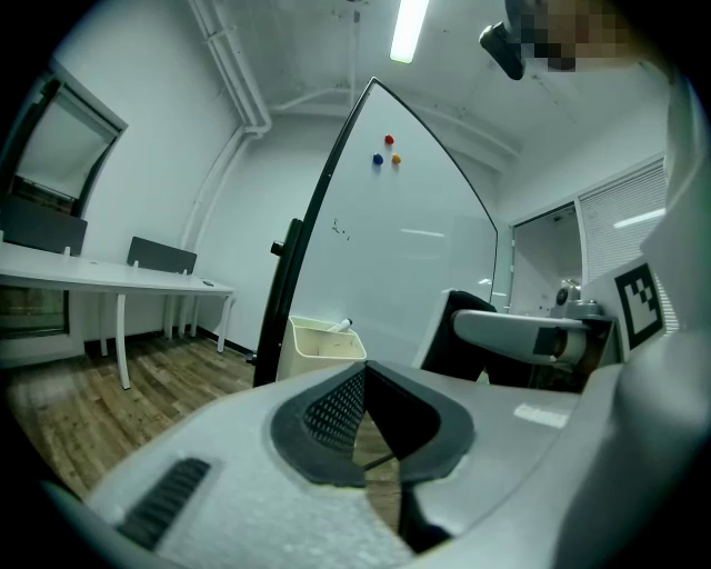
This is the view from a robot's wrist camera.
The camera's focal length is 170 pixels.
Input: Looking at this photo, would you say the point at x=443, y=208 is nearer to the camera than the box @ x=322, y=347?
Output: no
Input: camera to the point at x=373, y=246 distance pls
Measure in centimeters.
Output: 37.5 cm
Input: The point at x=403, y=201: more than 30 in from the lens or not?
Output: no
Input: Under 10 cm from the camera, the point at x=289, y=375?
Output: no
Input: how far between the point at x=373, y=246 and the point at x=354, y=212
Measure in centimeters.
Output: 8.5 cm
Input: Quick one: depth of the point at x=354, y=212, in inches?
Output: 13.5 in
